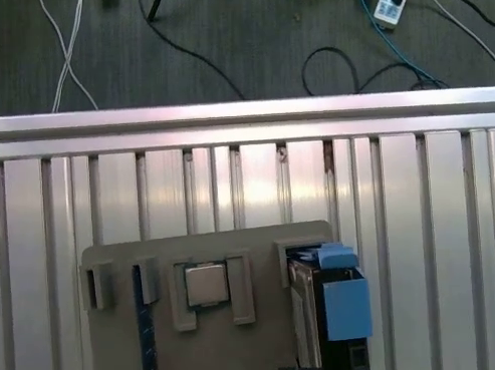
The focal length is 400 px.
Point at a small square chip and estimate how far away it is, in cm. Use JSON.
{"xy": [206, 283], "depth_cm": 31.6}
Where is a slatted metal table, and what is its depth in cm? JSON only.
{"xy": [476, 240], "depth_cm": 34.3}
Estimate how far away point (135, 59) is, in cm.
118.3
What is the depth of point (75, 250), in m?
0.33
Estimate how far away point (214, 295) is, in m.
0.32
